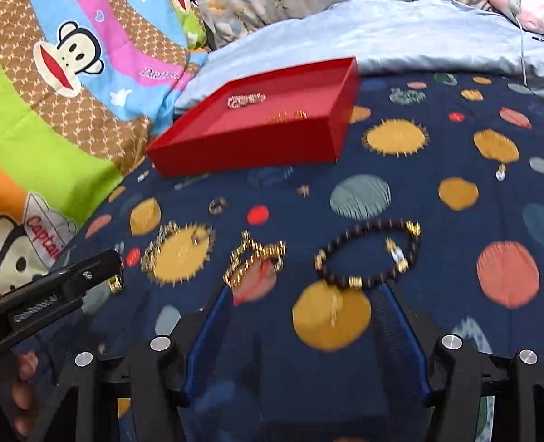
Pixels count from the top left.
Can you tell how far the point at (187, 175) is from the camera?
33.7 centimeters
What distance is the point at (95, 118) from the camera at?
45.9 centimeters
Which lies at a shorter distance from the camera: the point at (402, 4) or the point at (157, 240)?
the point at (157, 240)
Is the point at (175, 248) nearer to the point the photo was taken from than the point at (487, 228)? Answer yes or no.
no
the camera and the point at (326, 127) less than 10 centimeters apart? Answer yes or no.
no
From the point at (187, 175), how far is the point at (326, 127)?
18.7 centimeters
